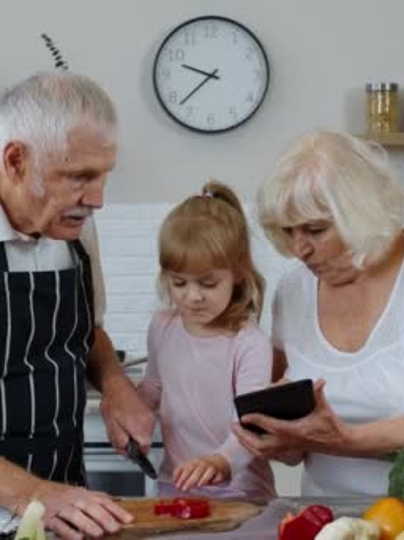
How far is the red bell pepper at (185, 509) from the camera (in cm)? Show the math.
Endpoints: (153, 507), (210, 509)
Actual span ≈ 9.8 cm
Span in pixels = √((210 − 153)² + (509 − 507)²) = 57 px
Focal length ≈ 1130 px
Depth = focal length × actual span / span in pixels = 1130 × 9.8 / 57 = 194.3 cm
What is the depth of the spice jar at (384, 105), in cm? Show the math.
Endpoints: (382, 82), (382, 134)
Actual span ≈ 19.3 cm
Span in pixels = 134 − 82 = 52 px
Depth = focal length × actual span / span in pixels = 1130 × 19.3 / 52 = 419.4 cm
